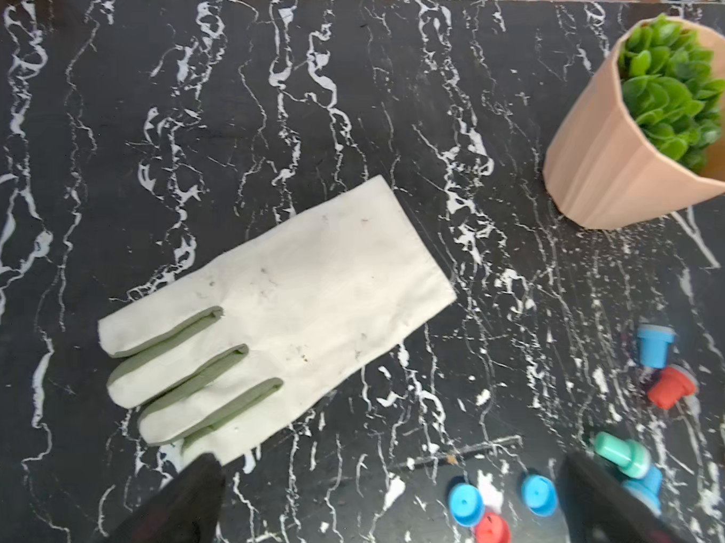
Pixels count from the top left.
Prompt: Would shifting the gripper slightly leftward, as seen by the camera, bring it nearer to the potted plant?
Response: no

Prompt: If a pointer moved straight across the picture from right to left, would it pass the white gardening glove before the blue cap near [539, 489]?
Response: no

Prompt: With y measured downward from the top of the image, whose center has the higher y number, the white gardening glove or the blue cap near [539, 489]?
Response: the blue cap

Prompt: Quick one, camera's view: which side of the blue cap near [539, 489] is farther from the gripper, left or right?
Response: right

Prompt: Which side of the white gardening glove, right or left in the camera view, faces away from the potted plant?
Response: left

